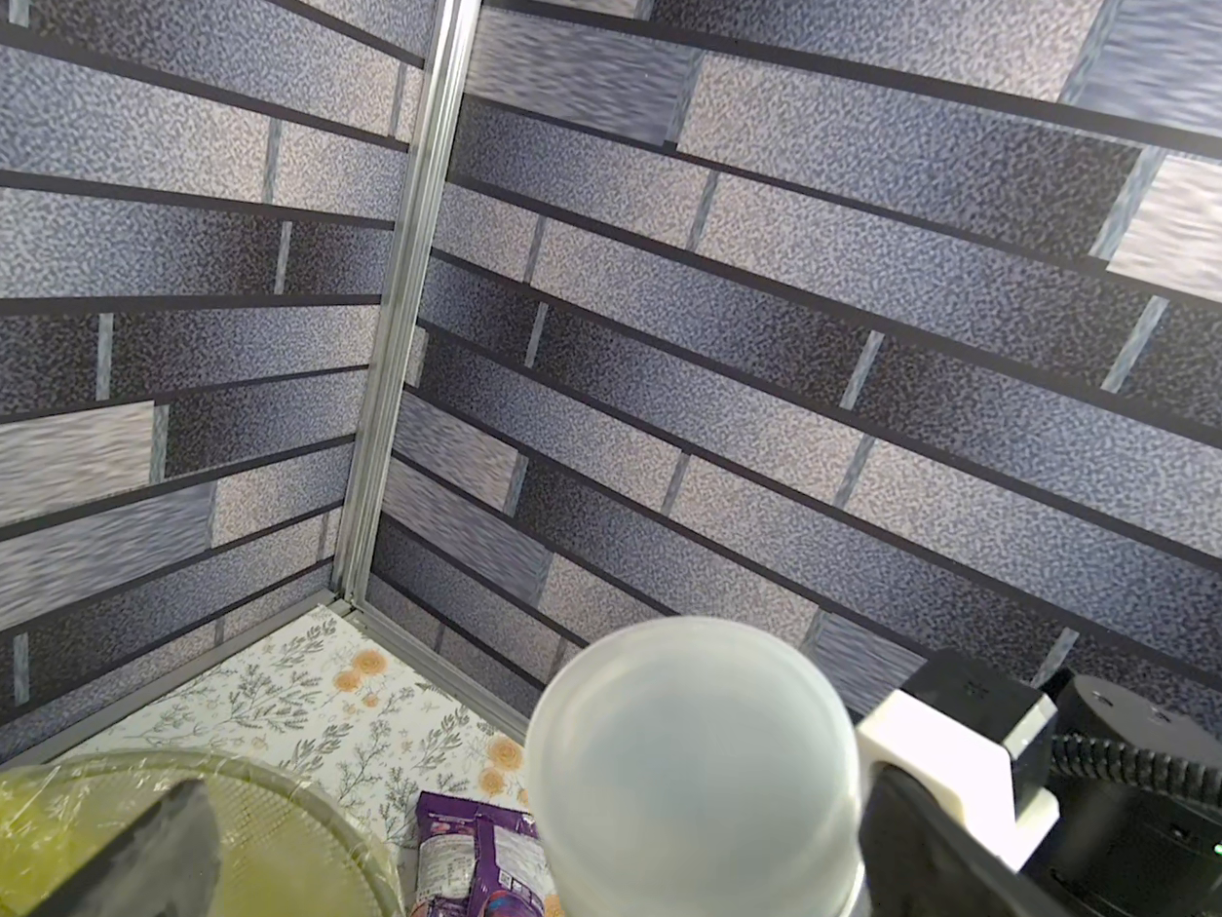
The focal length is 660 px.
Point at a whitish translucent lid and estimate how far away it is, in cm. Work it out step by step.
Pixel: (692, 748)
Edge pixels: (530, 799), (859, 799)
Span in pixels = 859 - 530 = 329 px
Actual span ≈ 4.8 cm
Distance from the camera = focal length × actual span / span in pixels = 660 × 4.8 / 329 = 9.6 cm
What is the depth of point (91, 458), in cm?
56.8
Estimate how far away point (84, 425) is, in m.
0.553
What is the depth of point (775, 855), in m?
0.091
